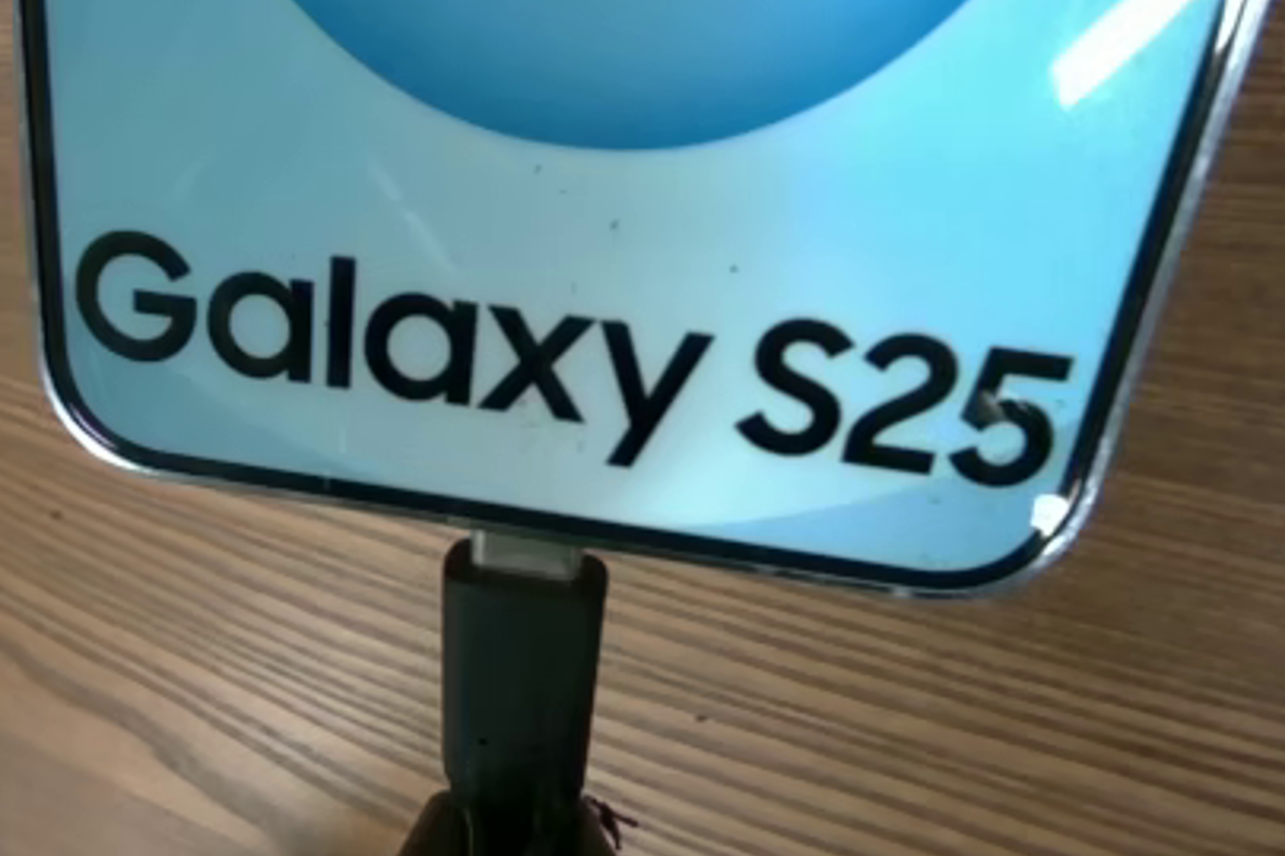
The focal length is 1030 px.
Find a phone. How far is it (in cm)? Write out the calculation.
Location: (617, 217)
Opposite edges: (33, 245), (1178, 245)
Size in pixels = 1178 - 33 = 1145 px
Physical size ≈ 6.9 cm
Distance = focal length * physical size / size in pixels = 1030 * 6.9 / 1145 = 6.2 cm
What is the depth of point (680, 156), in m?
0.059
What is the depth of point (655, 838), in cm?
29.4
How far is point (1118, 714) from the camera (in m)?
0.235
